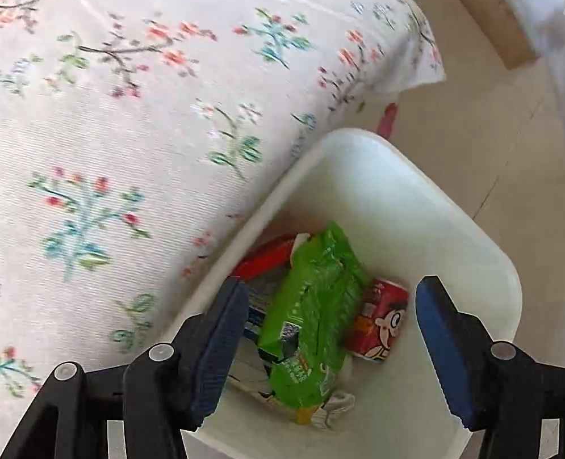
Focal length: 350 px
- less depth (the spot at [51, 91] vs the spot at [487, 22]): The spot at [51, 91]
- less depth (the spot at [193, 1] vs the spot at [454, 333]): The spot at [454, 333]
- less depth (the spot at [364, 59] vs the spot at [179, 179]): The spot at [179, 179]
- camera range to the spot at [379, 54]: 19 centimetres
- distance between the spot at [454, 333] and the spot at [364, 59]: 17 centimetres
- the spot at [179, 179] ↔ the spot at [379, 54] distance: 15 centimetres
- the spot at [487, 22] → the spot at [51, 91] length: 106 centimetres
